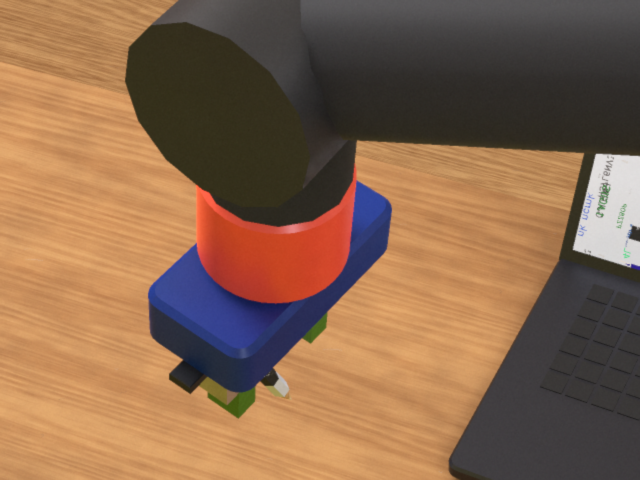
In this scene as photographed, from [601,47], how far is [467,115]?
0.06 metres

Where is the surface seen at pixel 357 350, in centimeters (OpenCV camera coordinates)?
(2.7, 8.1, 127.0)

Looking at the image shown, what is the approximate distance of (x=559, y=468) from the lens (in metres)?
1.17

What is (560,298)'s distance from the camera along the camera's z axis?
1.28m

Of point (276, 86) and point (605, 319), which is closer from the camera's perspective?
point (276, 86)

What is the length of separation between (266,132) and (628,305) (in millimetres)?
670

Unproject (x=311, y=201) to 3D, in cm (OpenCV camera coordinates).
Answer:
(-0.4, -1.6, 72.5)

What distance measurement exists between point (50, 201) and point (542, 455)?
1.518 feet

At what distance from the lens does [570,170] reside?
8.413ft

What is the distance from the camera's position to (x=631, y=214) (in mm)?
1283

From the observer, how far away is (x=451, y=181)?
4.585ft

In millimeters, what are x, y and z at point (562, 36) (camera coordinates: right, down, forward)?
(82, -69, 587)

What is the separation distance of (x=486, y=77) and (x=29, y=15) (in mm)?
2360

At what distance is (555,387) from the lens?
1.22 m

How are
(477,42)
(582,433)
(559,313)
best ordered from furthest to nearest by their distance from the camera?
(559,313) → (582,433) → (477,42)

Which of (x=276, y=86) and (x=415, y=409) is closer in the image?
(x=276, y=86)

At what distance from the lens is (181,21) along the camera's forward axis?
25.49 inches

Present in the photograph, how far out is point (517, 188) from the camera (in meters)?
2.54

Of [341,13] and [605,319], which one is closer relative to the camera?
[341,13]

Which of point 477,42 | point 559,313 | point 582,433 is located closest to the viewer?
point 477,42

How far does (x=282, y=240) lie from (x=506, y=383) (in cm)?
52.1

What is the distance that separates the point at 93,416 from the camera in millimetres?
1233

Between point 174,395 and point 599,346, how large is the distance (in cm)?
30.8
